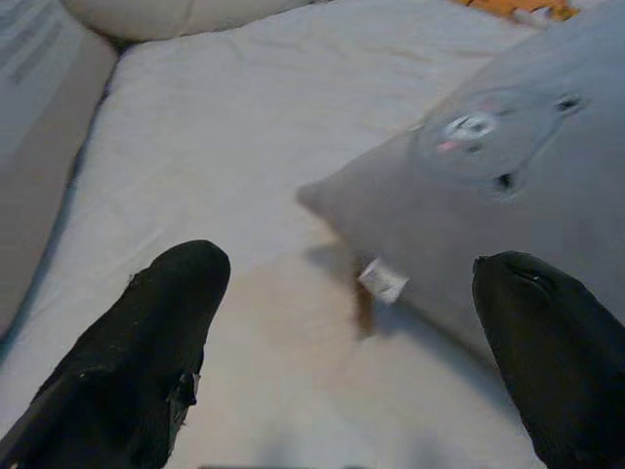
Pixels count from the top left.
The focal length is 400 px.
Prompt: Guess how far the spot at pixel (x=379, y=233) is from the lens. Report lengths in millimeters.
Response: Approximately 226mm

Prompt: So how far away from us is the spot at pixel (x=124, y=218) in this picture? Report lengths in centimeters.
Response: Approximately 40.5cm

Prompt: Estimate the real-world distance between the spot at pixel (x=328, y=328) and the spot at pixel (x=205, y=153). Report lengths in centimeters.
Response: Approximately 30.0cm

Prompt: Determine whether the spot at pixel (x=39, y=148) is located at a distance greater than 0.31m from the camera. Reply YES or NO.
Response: YES

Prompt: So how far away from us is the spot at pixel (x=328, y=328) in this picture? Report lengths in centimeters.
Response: Approximately 26.9cm

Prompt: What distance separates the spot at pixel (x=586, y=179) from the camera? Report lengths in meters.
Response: Approximately 0.170m

